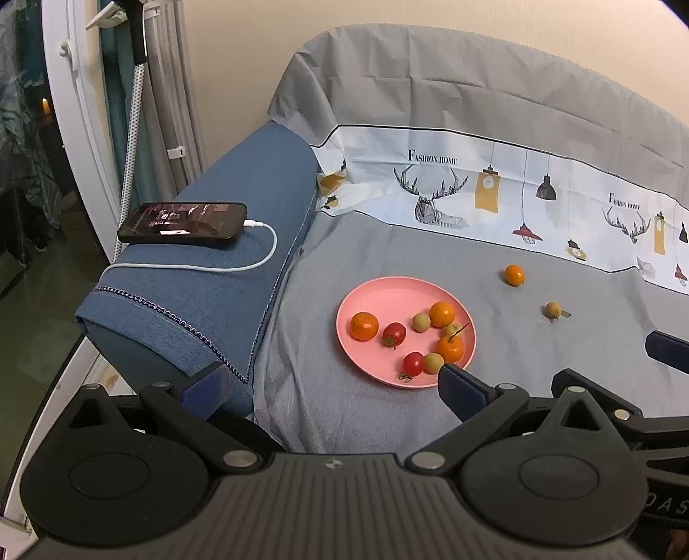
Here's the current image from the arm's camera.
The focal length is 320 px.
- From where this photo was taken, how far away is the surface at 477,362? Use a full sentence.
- The range from the camera to the surface at 477,362 is 41.5cm.
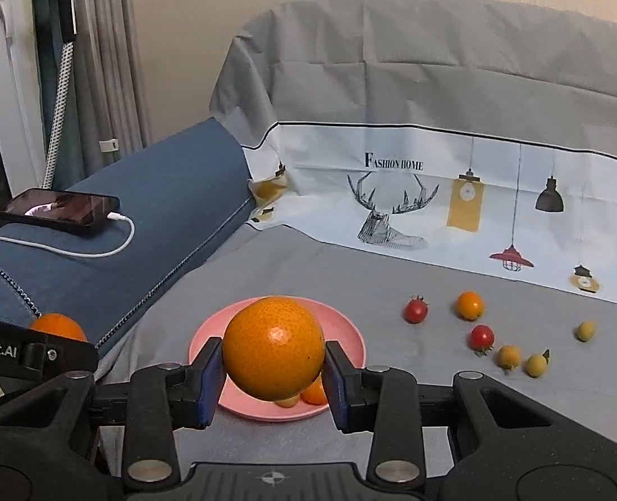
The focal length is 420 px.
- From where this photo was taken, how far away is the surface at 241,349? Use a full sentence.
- The range from the camera to the surface at 241,349 is 12.4cm.
